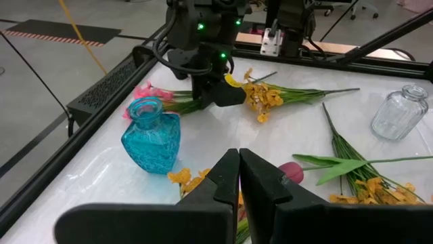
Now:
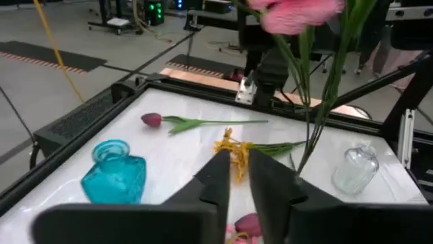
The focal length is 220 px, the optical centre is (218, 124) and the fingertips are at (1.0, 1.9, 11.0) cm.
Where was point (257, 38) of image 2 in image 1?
out of view
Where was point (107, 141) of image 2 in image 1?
[140, 100]
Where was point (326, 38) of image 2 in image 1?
out of view
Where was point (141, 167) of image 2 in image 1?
[175, 123]
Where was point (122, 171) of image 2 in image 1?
[158, 127]
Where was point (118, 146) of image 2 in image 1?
[151, 103]
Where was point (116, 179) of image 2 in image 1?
[154, 135]
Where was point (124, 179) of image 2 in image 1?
[161, 135]
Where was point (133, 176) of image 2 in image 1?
[169, 132]
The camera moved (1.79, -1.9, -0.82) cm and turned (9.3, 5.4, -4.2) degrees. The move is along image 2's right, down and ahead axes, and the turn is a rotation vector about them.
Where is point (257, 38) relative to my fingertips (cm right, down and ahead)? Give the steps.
Match in image 1: out of view, so can't triangulate
Estimated depth ≈ 24.3 cm
Right of the camera = (x - centre x) * depth / focal length = (257 - 218) * 24.3 / 220 = 4.3 cm
Down from the camera = (y - centre y) * depth / focal length = (38 - 124) * 24.3 / 220 = -9.5 cm
Offset = (right, down, depth) - fingertips = (4.3, -9.5, 24.3) - (1.0, 1.9, 11.0) = (3.3, -11.4, 13.3) cm
Between the fingers? no
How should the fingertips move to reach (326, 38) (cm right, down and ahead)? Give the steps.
Match in image 1: out of view, so can't triangulate
Estimated depth ≈ 16.5 cm
Right of the camera = (x - centre x) * depth / focal length = (326 - 218) * 16.5 / 220 = 8.1 cm
Down from the camera = (y - centre y) * depth / focal length = (38 - 124) * 16.5 / 220 = -6.5 cm
Offset = (right, down, depth) - fingertips = (8.1, -6.5, 16.5) - (1.0, 1.9, 11.0) = (7.1, -8.4, 5.5) cm
Between the fingers? no
